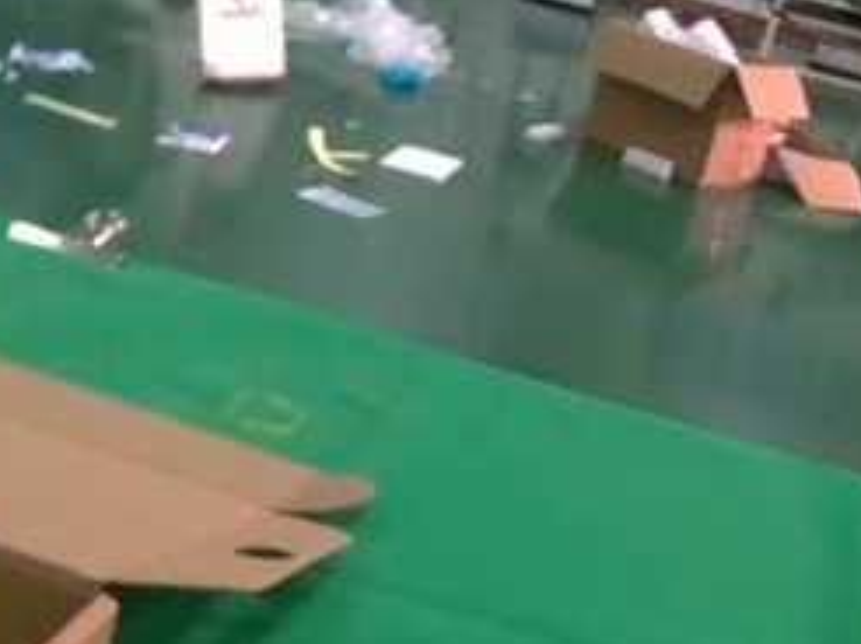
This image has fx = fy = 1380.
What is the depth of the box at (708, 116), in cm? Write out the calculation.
Actual size ~ 59.0 cm
Endpoints: (597, 83), (774, 136)
Size in the image = sqrt((774 - 597)**2 + (136 - 83)**2) = 185 px
Distance from the camera = focal length * actual size / size in the image = 1380 * 59.0 / 185 = 440.1 cm
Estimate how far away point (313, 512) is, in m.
0.625
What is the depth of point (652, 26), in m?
4.412
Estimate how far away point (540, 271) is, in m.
3.333
